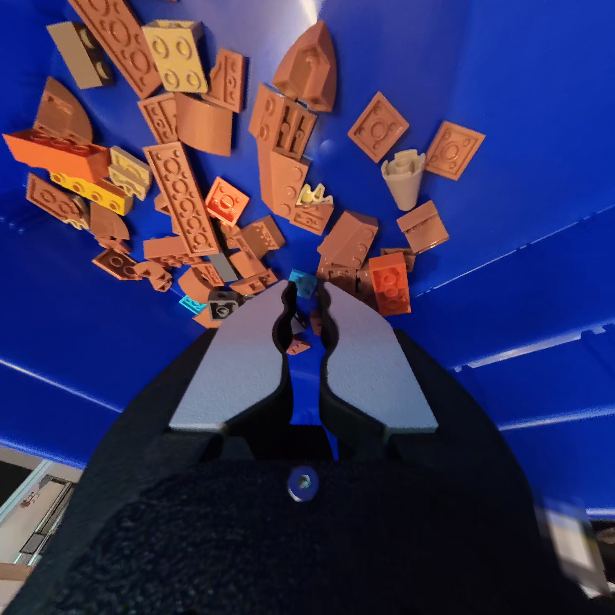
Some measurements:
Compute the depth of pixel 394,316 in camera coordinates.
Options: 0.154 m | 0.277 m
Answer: 0.154 m
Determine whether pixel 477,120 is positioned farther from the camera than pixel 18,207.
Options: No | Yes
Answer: No
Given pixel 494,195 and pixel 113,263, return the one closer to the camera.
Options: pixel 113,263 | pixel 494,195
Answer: pixel 494,195
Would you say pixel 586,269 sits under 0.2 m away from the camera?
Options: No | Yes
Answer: Yes
